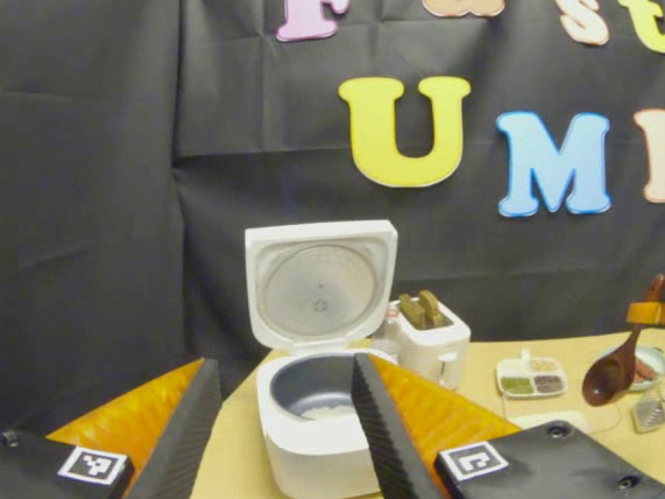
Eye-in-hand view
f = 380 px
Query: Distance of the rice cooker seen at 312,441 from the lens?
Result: 0.42 m
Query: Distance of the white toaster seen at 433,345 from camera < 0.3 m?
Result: no
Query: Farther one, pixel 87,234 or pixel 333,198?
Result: pixel 333,198
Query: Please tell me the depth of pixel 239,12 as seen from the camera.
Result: 0.97 m
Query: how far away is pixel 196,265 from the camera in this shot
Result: 1.12 m
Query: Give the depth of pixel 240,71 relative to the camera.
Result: 1.00 m
